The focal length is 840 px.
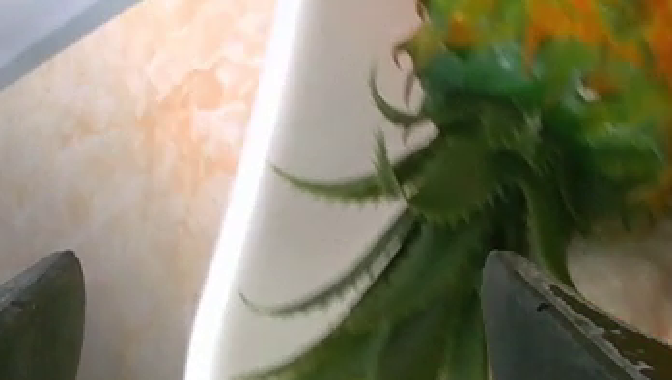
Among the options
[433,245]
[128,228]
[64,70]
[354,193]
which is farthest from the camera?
[64,70]

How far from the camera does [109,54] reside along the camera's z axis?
545 mm

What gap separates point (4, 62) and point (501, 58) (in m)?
0.52

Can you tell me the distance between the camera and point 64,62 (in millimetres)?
579

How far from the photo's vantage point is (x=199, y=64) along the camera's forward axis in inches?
19.03

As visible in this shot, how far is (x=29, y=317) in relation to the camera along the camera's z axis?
4.52 inches

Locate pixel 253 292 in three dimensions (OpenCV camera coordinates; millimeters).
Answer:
(-24, 30, 245)

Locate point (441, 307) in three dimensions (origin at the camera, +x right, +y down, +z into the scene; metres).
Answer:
(0.026, 0.029, 0.208)

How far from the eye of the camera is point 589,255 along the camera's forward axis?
0.24 meters

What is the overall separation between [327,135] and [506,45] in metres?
0.07

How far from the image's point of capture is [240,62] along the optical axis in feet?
1.51

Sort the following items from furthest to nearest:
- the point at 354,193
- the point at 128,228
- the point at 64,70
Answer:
the point at 64,70
the point at 128,228
the point at 354,193

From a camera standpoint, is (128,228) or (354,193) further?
(128,228)

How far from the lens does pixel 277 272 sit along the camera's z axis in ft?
0.81

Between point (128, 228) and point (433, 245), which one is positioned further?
point (128, 228)

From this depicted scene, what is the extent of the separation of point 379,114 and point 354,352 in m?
0.08

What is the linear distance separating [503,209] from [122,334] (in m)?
0.35

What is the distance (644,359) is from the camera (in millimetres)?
97

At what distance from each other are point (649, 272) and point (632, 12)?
3.13 inches

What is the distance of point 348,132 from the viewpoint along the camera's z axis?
0.26 metres

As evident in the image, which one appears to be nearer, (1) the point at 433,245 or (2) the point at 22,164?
(1) the point at 433,245

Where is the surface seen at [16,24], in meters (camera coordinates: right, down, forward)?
(-0.238, -0.124, 0.607)

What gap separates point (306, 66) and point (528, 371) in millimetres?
140
